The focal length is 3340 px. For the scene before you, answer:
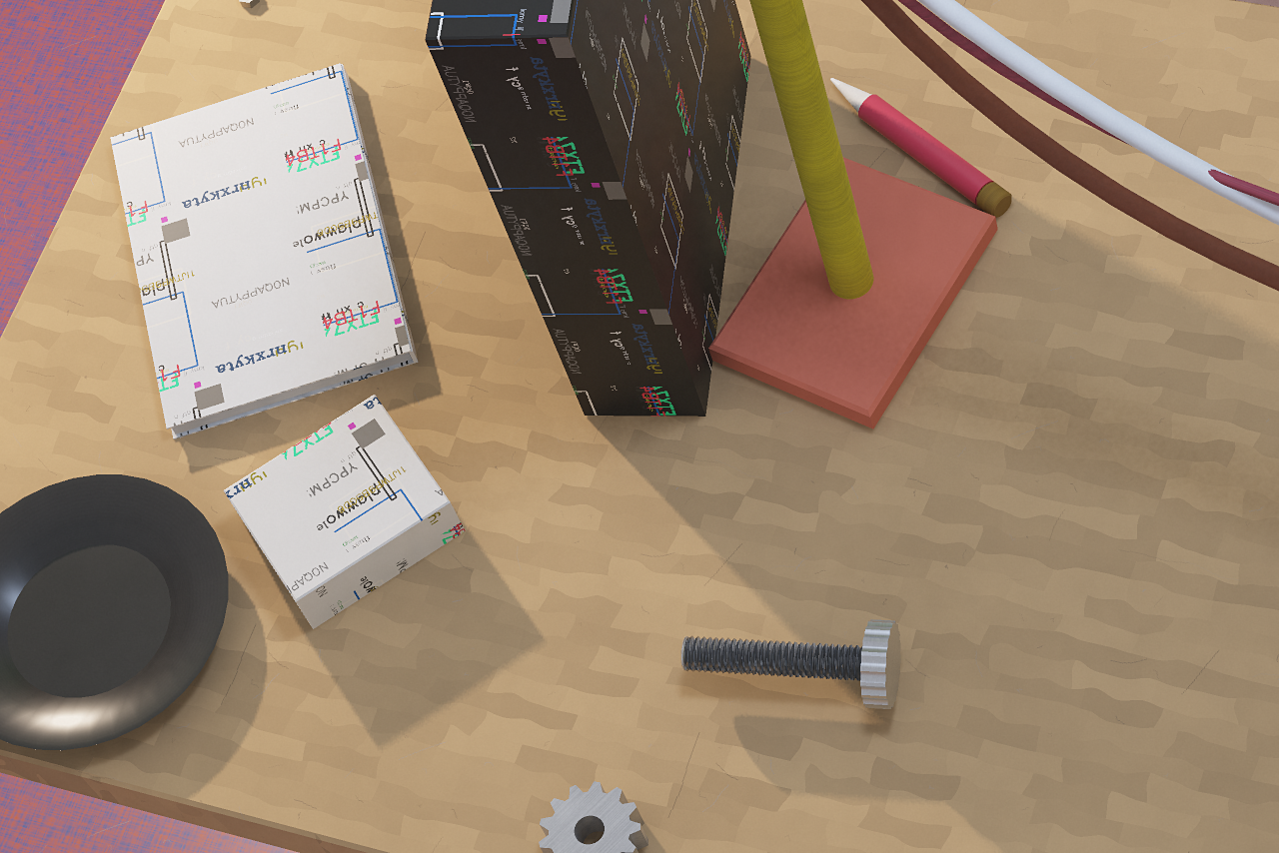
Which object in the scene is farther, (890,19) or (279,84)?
(279,84)

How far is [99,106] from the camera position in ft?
8.892

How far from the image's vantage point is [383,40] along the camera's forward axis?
5.582 ft

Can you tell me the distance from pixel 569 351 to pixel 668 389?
0.052m

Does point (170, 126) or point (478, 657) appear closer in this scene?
point (478, 657)

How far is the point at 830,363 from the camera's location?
5.038 ft

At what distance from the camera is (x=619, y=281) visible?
1455 mm

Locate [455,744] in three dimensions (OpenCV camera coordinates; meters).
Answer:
(-0.082, 0.142, 1.493)

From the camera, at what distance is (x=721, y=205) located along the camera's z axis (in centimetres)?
158.4

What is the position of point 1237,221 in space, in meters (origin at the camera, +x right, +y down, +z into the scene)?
(0.277, -0.095, 1.548)

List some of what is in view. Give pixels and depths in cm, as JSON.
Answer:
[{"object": "gear", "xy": [592, 819], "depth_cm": 144.7}, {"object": "plate", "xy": [103, 608], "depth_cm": 156.1}]

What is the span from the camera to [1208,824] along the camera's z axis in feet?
4.606

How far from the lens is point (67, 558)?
157.8cm

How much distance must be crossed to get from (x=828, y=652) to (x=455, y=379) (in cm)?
25.0

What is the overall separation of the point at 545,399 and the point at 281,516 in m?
0.138

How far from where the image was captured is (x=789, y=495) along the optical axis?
1522mm

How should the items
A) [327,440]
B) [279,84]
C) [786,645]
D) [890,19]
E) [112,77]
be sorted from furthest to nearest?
1. [112,77]
2. [279,84]
3. [327,440]
4. [786,645]
5. [890,19]

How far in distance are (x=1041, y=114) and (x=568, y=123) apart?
33.3 cm
